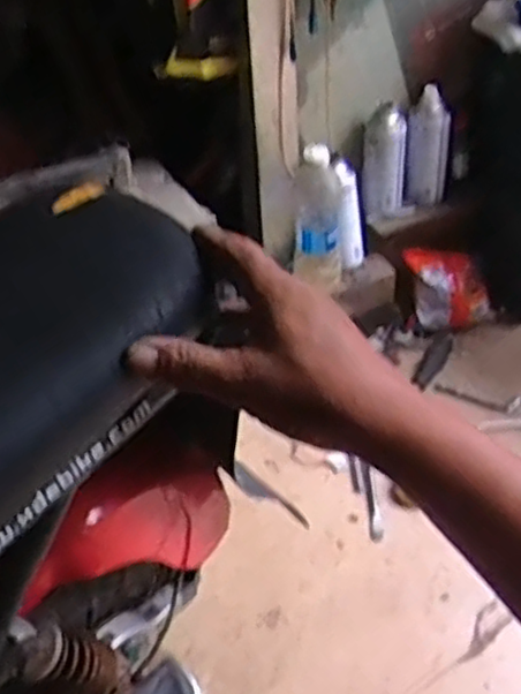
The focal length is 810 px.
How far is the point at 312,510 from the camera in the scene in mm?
999

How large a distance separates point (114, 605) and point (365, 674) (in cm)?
31.7

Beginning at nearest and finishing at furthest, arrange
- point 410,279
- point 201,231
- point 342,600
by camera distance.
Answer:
point 201,231 < point 342,600 < point 410,279

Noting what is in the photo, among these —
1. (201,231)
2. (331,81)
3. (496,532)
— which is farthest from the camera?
(331,81)

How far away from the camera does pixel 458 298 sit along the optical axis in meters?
1.227

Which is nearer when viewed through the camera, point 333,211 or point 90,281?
point 90,281

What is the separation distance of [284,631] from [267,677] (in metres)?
0.060

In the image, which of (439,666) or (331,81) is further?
(331,81)

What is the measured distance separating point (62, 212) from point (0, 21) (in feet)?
2.415

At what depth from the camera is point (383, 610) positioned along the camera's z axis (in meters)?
0.919

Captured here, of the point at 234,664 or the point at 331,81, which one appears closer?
the point at 234,664

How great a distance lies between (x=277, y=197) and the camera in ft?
3.696

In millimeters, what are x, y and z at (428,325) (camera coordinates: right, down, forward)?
(259, -33, 1241)

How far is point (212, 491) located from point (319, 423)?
361 millimetres

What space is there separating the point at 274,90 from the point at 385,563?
0.607 meters

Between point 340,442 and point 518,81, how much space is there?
88.0cm

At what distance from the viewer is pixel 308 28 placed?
1011 mm

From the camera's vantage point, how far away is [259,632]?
35.27 inches

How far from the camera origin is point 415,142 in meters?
1.166

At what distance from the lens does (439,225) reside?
4.299 ft

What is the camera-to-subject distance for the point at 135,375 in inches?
17.13

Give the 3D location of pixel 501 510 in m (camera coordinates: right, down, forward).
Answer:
(0.112, 0.076, 0.370)

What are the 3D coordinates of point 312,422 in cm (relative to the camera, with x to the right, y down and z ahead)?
(2.6, 3.8, 40.5)
